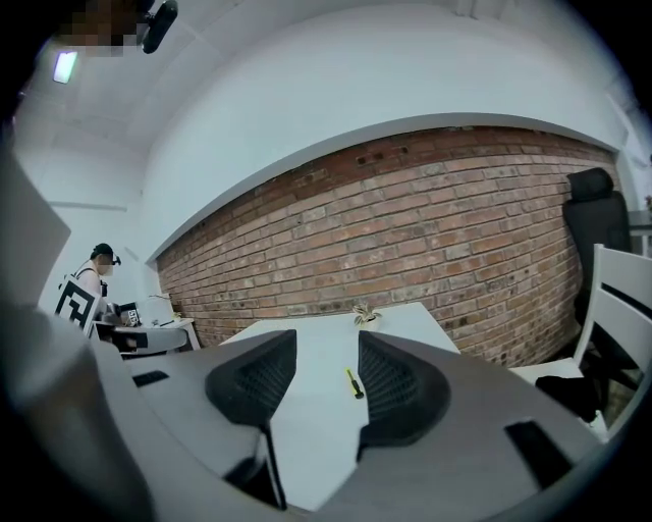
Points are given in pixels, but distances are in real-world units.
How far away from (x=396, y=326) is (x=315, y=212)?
53.6 centimetres

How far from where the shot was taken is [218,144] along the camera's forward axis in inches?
24.97

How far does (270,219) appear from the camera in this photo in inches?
28.25

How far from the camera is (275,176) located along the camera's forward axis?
2.129ft

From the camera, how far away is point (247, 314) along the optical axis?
798 mm

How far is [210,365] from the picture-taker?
44 millimetres

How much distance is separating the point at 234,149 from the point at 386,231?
819 mm

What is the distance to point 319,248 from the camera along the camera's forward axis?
2.143 ft

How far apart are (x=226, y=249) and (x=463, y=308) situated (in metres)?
1.227

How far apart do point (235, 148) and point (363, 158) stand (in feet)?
2.028

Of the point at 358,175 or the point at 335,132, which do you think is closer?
the point at 335,132

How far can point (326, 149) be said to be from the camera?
538 millimetres

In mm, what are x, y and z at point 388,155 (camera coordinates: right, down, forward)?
(250, -427, 545)

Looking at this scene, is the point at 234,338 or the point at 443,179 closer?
the point at 443,179

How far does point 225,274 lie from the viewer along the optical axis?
831 millimetres

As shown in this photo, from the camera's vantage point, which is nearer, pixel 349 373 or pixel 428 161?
pixel 349 373

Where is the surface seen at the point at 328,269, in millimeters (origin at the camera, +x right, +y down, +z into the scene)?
(1, 48, 646)
